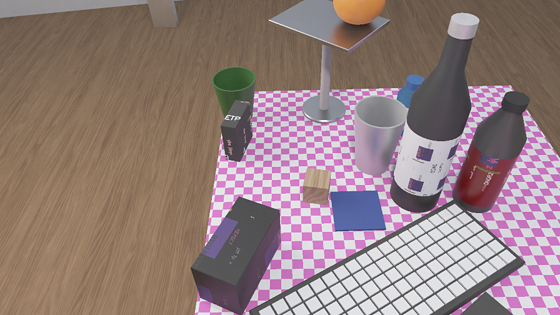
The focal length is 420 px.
From where the camera stands, is the cup at (234,83) or the spot at (413,208) closer? The spot at (413,208).
From where the camera stands, is the tile at (357,210) or the spot at (205,177) closer? The tile at (357,210).
From where the camera stands, is the box at (237,130) or the keyboard at (407,271) closer? The keyboard.
From where the camera stands, is the spot at (450,232) or the spot at (308,84) closer? The spot at (450,232).
From where the camera stands, is the spot at (319,80) or the spot at (404,202) closer? The spot at (404,202).
